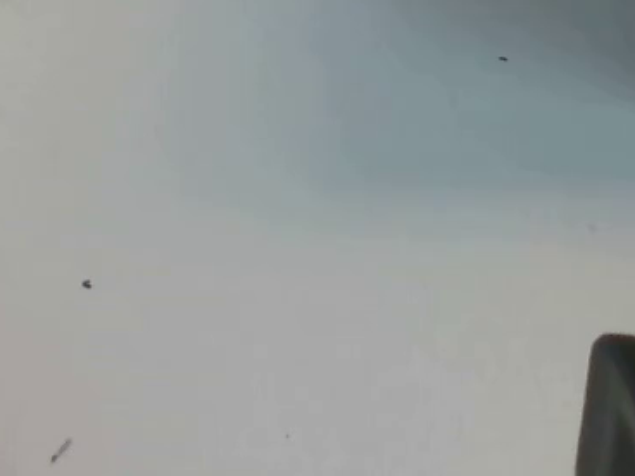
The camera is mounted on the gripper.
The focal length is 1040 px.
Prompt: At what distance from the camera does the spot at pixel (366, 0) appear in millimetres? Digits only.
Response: 387

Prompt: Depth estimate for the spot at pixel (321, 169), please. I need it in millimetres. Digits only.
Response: 320

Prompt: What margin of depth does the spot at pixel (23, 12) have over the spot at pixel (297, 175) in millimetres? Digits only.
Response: 54

